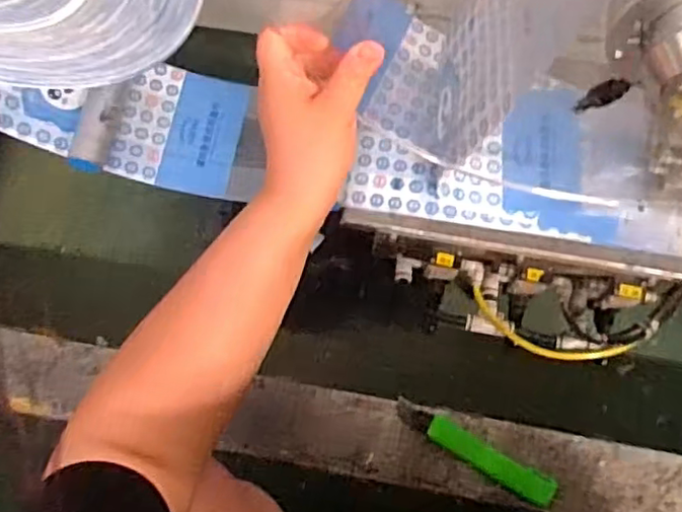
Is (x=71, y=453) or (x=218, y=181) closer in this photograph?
(x=71, y=453)

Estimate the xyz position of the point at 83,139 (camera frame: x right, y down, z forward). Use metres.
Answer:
(-0.281, -0.126, 0.691)

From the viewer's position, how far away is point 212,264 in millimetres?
423

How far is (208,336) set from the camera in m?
0.418

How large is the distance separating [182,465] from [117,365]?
0.076 metres

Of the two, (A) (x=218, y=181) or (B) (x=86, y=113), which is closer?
(B) (x=86, y=113)

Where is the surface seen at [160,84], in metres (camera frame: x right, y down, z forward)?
(-0.220, -0.207, 0.773)

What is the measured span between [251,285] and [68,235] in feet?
1.948

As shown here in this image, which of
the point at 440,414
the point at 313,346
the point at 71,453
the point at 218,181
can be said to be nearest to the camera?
the point at 71,453

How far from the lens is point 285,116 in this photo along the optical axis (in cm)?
42.2

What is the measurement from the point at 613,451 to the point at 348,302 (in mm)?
392

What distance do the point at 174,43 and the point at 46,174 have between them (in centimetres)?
48.9

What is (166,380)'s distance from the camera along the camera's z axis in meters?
0.405

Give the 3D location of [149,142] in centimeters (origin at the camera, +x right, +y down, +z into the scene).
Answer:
(-22.7, -13.3, 75.2)

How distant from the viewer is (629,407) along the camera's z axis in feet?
2.906

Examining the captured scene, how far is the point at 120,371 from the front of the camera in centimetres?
40.5

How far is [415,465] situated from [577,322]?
0.241m

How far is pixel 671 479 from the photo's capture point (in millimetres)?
668

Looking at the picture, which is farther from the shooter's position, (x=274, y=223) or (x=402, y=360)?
(x=402, y=360)

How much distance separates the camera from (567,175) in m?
0.727

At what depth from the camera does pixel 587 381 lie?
35.26 inches

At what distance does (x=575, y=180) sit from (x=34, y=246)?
700mm

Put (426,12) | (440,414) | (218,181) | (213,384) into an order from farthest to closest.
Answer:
(426,12) > (218,181) > (440,414) > (213,384)
